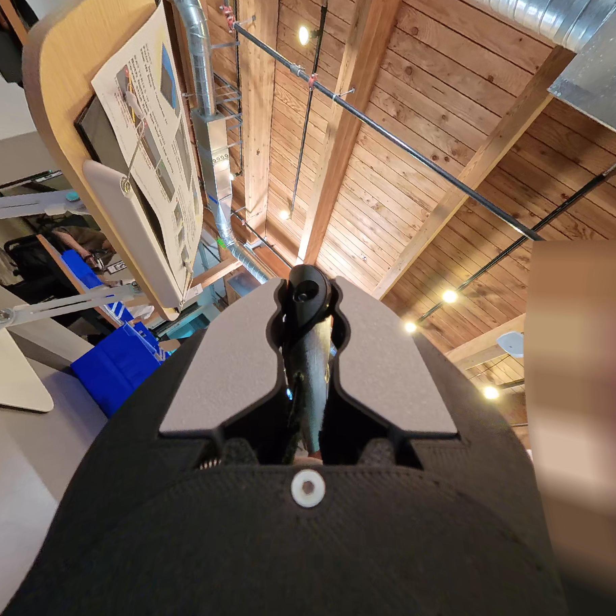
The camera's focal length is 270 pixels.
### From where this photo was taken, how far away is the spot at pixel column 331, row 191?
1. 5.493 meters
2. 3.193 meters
2. 3.193 meters

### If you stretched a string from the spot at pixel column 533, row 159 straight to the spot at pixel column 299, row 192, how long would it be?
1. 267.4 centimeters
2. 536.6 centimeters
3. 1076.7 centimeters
1. 267.4 centimeters

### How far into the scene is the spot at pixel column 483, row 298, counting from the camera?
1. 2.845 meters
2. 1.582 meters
1. 2.845 meters

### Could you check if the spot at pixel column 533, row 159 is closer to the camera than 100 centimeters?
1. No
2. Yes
1. No

